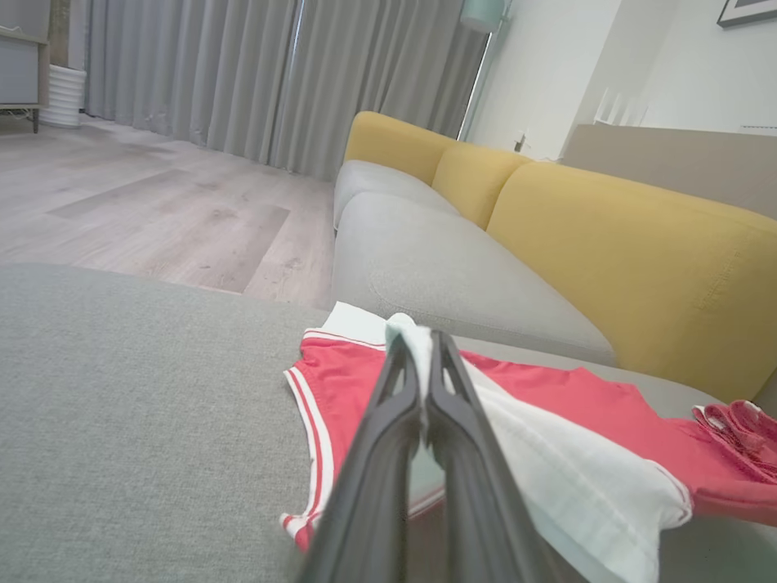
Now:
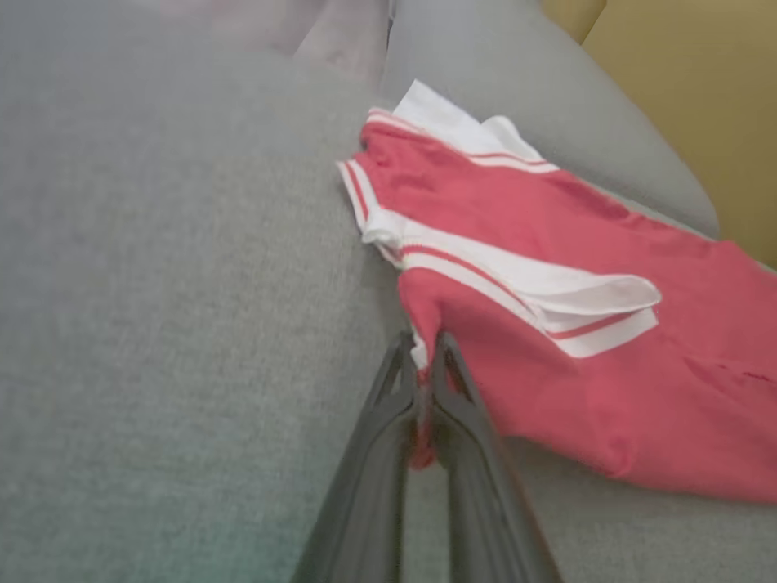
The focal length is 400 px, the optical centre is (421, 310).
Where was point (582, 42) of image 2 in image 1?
[485, 228]
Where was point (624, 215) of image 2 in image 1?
[496, 364]
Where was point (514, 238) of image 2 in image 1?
hidden
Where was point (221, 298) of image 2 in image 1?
[214, 464]
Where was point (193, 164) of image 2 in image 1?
[194, 387]
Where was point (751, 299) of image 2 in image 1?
[602, 408]
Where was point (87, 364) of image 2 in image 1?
[142, 508]
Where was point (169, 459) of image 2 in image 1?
[188, 555]
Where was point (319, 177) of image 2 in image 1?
[272, 381]
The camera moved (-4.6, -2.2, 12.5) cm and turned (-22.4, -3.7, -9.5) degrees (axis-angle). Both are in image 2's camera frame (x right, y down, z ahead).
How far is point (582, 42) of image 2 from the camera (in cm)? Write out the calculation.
Same point in image 1: (485, 228)
Lens distortion: small
With the camera's turn undone = (485, 228) rotated by (22.4, 3.7, 9.5) degrees = (556, 56)
Parallax in x = 556 - 582 = -26 px
Pixels from centre = 556 - 421 = 135 px
Depth = (focal length · move right - pixels from centre · move ahead) / parallax = (400 · (-4.6) - 135 · 12.5) / (-26) = (-1840 - 1687.5) / (-26) = -3527.5 / (-26) = 135.7 cm
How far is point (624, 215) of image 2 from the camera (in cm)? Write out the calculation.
Same point in image 1: (496, 364)
Lens distortion: small
With the camera's turn undone = (496, 364) rotated by (22.4, 3.7, 9.5) degrees = (528, 220)
Parallax in x = 528 - 624 = -96 px
Pixels from centre = 528 - 421 = 107 px
Depth = (focal length · move right - pixels from centre · move ahead) / parallax = (400 · (-4.6) - 107 · 12.5) / (-96) = (-1840 - 1337.5) / (-96) = -3177.5 / (-96) = 33.1 cm
